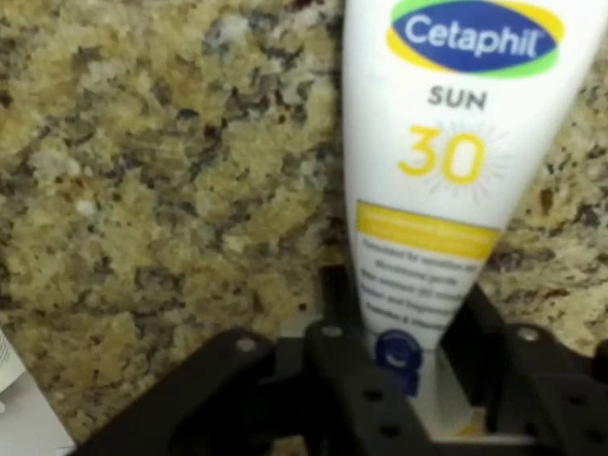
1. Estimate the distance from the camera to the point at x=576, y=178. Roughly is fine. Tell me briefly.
Somewhere near 17 centimetres.
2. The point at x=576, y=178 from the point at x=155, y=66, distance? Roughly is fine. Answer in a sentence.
The distance is about 12 centimetres.
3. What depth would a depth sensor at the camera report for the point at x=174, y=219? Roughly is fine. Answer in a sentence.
I'd estimate 17 centimetres.
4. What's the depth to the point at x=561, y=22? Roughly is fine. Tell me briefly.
13 centimetres.
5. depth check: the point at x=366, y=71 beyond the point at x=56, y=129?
No.
